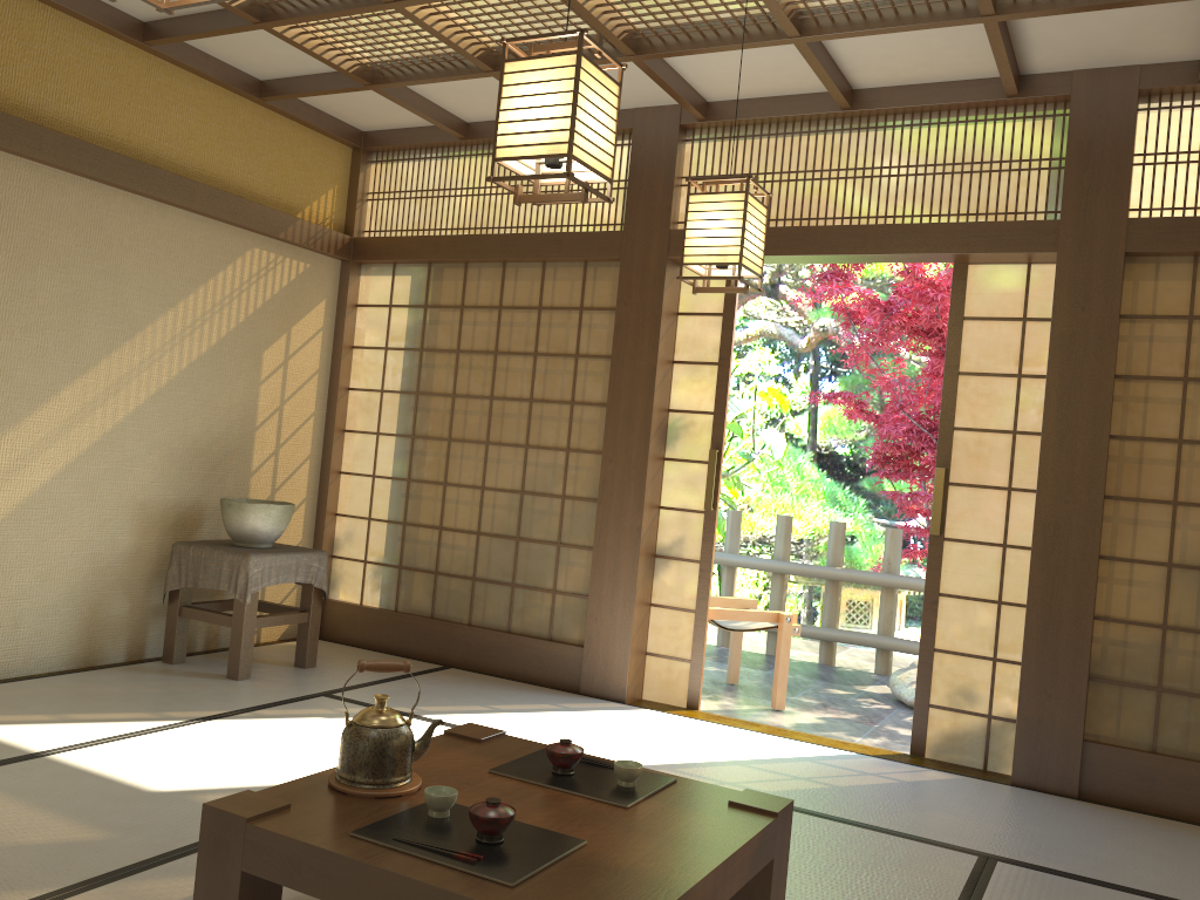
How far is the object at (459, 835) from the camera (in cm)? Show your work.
Endpoints: (351, 834), (584, 843)
Physical size ≈ 49.0 cm
Apparent size = sqrt((584 - 351)^2 + (843 - 834)^2) = 233 px
Focal length ≈ 1040 px
Depth = focal length * physical size / apparent size = 1040 * 49.0 / 233 = 218.7 cm
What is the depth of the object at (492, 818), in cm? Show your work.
Endpoints: (468, 815), (515, 815)
Physical size ≈ 9.7 cm
Apparent size = 515 - 468 = 47 px
Depth = focal length * physical size / apparent size = 1040 * 9.7 / 47 = 214.6 cm
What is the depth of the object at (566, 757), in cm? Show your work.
Endpoints: (545, 750), (583, 750)
Physical size ≈ 10.0 cm
Apparent size = 583 - 545 = 38 px
Depth = focal length * physical size / apparent size = 1040 * 10.0 / 38 = 273.7 cm
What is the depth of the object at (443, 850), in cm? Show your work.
Endpoints: (395, 837), (481, 861)
Physical size ≈ 17.9 cm
Apparent size = sqrt((481 - 395)^2 + (861 - 837)^2) = 89 px
Depth = focal length * physical size / apparent size = 1040 * 17.9 / 89 = 209.2 cm
